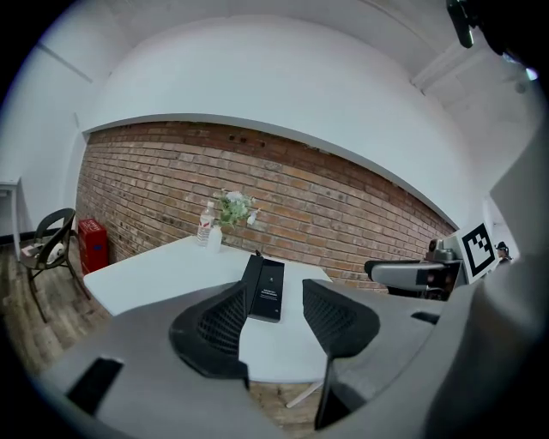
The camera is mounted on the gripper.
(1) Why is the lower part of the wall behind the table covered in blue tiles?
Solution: The lower part of that wall is not covered in blue tiles; it is reddish-brown brick.
(2) What distance is point (x=170, y=249) from the camera at, in centimeters? Leave out the unit.
Solution: 45.8
(3) what is distance of point (x=245, y=233) to the camera
In centimeters, please. Leave out the unit.
Solution: 72.9
(4) How much distance separates the camera from the point located at (x=264, y=289), in centimeters? Leave out the unit.
Solution: 32.8
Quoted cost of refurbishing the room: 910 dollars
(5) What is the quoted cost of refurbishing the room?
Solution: The quoted cost of refurbishing the room is 910 dollars.
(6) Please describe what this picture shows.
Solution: The picture shows a wide-angle view past dark gripper fingers towards a white table holding a black object, white containers and a floral arrangement, with a brick wall behind it and a chair to the left.
